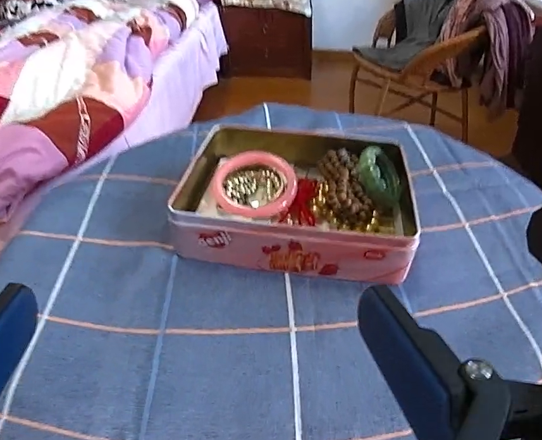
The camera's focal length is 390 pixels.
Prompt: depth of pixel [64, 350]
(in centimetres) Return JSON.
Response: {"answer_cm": 22.9}

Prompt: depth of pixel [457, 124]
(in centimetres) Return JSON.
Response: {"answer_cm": 170.9}

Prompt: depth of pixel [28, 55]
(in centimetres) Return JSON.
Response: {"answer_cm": 79.4}

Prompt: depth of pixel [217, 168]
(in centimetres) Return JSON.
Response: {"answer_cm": 39.6}

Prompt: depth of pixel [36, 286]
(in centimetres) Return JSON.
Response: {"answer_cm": 26.6}

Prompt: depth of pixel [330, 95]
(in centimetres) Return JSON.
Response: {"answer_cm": 200.1}

